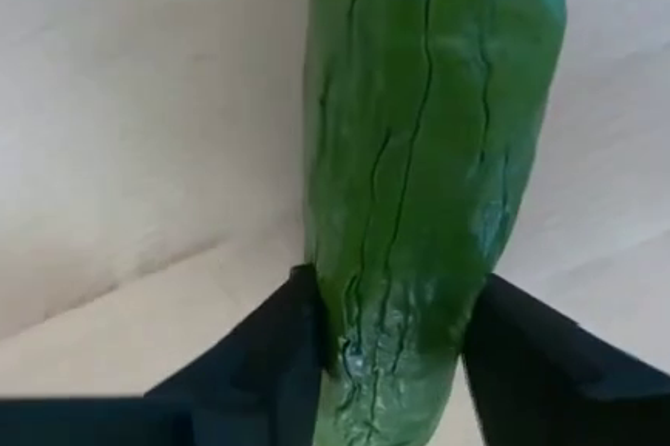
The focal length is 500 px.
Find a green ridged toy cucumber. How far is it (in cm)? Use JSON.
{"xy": [426, 159], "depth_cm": 7.2}
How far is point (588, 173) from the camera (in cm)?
10.5
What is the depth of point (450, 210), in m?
0.08
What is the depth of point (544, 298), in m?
0.12
